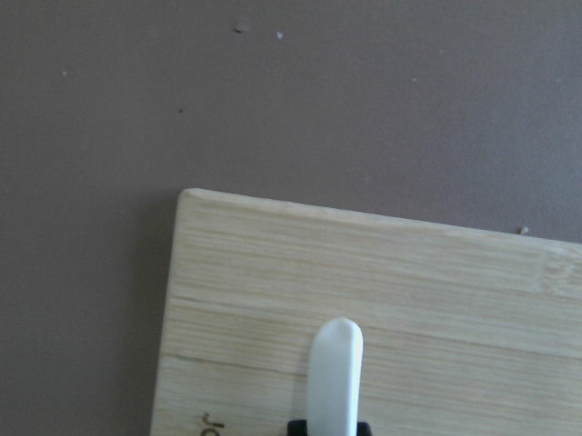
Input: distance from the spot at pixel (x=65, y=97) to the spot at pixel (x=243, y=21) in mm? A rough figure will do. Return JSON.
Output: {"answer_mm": 79}
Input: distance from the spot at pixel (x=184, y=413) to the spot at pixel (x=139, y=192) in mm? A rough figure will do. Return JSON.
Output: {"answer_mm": 90}
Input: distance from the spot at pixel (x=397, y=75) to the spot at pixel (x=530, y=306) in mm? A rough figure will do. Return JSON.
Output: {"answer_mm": 101}
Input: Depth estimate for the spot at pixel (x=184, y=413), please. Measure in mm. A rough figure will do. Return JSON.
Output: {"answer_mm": 163}
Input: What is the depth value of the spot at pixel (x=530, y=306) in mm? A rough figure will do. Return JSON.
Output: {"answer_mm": 155}
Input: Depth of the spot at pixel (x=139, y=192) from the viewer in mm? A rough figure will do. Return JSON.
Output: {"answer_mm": 174}
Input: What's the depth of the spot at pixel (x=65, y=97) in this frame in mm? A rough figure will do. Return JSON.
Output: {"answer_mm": 172}
